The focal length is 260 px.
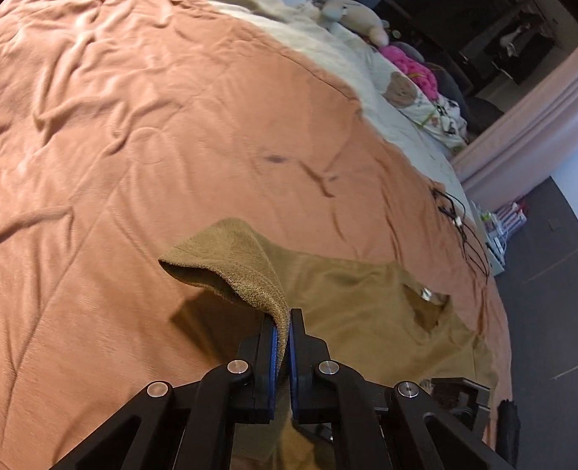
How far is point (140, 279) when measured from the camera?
0.606 feet

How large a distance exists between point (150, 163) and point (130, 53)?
214 millimetres

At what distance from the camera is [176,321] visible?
0.19m

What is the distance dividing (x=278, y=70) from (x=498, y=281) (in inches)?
71.83

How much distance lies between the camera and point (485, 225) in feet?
4.15

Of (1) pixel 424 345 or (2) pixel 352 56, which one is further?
(2) pixel 352 56

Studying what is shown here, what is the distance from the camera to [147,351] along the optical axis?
0.16 m

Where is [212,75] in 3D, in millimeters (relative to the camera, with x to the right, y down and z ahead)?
(-125, -270, 360)

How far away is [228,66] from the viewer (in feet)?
1.30

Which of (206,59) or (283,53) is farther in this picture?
(283,53)

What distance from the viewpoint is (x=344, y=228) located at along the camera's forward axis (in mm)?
357

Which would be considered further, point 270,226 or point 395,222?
point 395,222

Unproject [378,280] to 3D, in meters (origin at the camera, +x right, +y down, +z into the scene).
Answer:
(0.126, 0.063, 0.342)

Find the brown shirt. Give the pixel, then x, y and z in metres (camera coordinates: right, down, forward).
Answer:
(345, 293), at (0.068, 0.070, 0.298)

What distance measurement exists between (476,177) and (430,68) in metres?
0.70

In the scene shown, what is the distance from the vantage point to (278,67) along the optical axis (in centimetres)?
46.9

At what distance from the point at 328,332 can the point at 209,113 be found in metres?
0.30

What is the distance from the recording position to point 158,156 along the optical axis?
0.800ft

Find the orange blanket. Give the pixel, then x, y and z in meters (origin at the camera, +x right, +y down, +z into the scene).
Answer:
(110, 134), at (-0.191, -0.112, 0.215)
